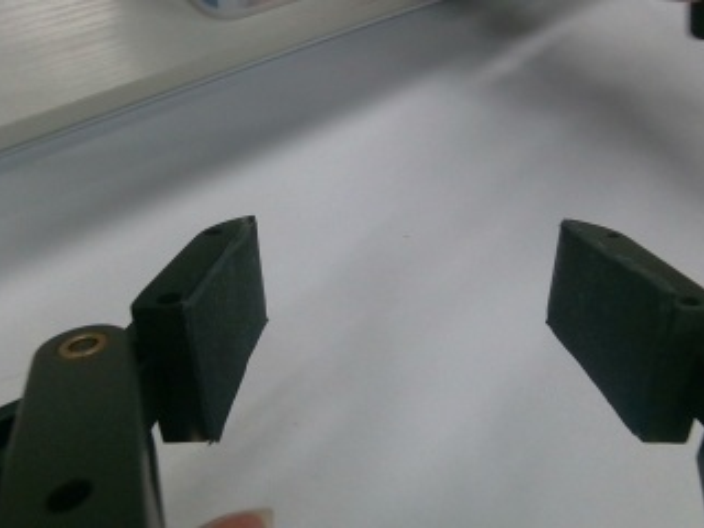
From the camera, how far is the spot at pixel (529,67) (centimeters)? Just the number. 25.6
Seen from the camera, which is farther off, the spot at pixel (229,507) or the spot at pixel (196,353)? spot at pixel (229,507)
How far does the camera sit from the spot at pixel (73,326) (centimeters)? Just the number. 15.2
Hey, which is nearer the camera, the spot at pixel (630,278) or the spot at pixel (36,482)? spot at pixel (36,482)
